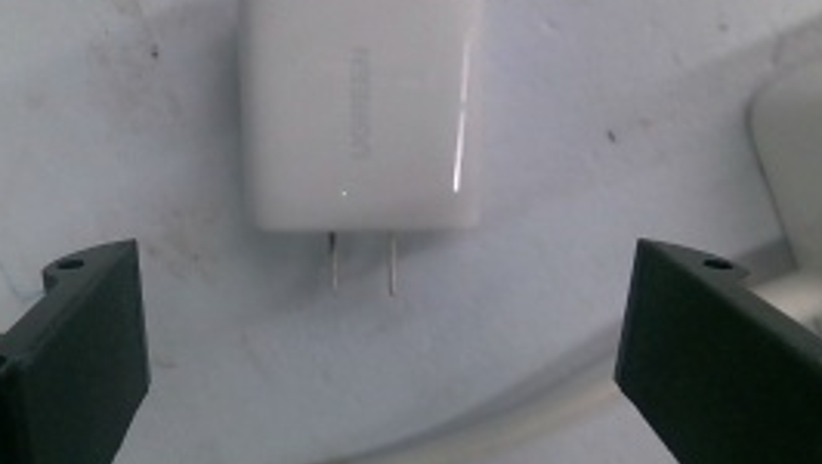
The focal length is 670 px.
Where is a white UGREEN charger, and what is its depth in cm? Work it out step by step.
Position in the image: (360, 38)
Endpoints: (245, 129), (477, 129)
Size in the image = 477 - 245 = 232 px
Actual size ≈ 4.3 cm
Depth = focal length * actual size / size in the image = 670 * 4.3 / 232 = 12.4 cm
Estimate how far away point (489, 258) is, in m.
0.156
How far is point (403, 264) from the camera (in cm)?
15.7
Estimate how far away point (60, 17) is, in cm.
15.0
